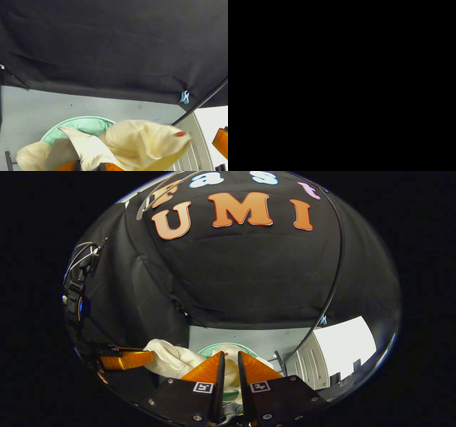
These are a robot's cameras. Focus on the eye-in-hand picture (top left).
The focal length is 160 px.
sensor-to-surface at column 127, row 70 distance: 97cm
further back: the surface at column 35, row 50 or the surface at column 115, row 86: the surface at column 115, row 86
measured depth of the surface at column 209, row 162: 49cm
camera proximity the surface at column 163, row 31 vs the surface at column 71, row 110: the surface at column 163, row 31
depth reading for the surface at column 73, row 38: 72cm
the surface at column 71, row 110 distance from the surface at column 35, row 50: 56cm
